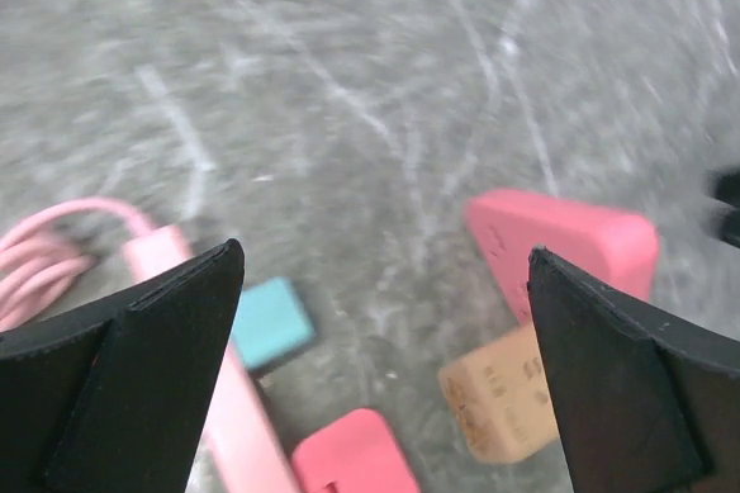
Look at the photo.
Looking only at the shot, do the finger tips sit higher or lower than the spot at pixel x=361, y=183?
In the shot, the finger tips appear lower than the spot at pixel x=361, y=183.
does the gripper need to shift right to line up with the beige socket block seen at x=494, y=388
yes
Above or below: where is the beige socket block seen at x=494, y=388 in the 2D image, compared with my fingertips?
The beige socket block seen at x=494, y=388 appears below the fingertips in the 2D image.
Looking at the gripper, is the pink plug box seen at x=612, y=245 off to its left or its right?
Should be right.
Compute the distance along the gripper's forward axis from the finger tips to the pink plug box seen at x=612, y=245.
0.049 metres forward.
